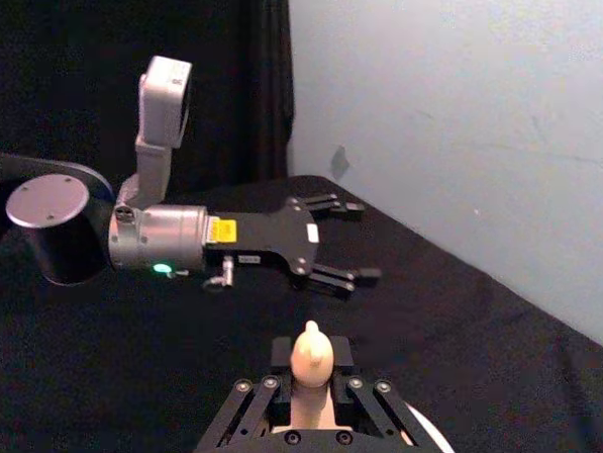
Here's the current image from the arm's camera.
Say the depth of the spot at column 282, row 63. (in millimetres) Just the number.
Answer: 874
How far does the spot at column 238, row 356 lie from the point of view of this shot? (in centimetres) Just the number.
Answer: 39.3
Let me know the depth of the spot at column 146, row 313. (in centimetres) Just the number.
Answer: 44.1
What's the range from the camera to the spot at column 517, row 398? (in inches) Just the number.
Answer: 13.9
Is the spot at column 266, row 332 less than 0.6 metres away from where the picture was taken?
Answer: Yes.
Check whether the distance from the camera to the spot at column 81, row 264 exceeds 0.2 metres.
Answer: Yes.
